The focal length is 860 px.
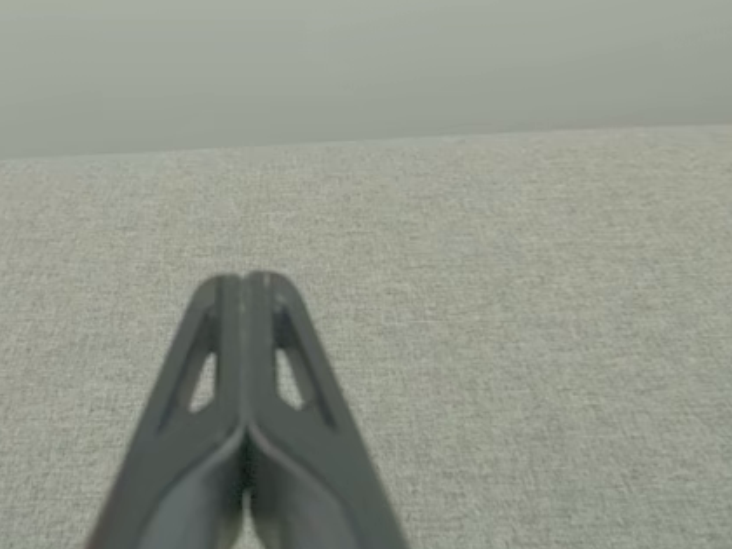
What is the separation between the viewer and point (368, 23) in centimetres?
66.2

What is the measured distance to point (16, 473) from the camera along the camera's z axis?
0.275 meters

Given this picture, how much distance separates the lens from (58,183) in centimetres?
43.4

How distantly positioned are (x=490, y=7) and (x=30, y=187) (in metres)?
0.385

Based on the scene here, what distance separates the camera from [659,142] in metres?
0.478

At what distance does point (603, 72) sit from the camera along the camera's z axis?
69.6cm

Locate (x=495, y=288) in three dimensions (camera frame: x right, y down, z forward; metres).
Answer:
(0.050, 0.005, 0.355)

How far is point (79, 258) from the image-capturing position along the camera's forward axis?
0.367m

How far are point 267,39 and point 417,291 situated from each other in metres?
0.381

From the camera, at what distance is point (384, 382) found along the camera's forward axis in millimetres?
312

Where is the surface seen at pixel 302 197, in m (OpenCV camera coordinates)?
(-0.031, -0.038, 0.413)

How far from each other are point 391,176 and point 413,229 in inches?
2.20

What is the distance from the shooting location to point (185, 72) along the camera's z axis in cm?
68.0

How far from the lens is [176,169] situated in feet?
1.465

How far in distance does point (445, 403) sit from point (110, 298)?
142 mm

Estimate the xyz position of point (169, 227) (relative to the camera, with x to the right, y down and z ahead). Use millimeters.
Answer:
(-91, -22, 389)
